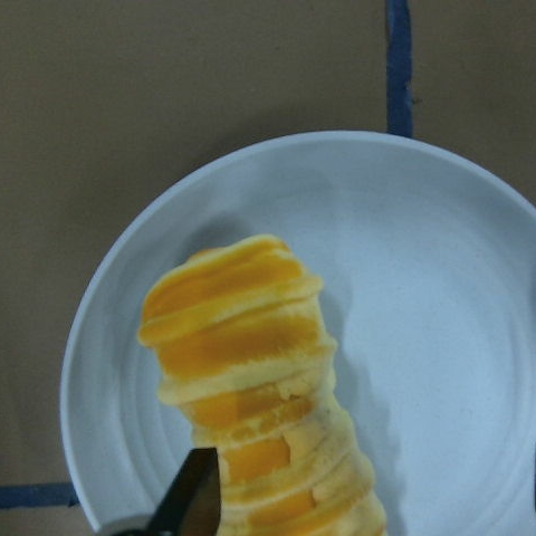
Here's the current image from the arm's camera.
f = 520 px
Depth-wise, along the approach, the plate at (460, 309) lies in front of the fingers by 5.6 cm.
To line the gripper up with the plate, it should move 3.9 cm to the right and 3.5 cm up.
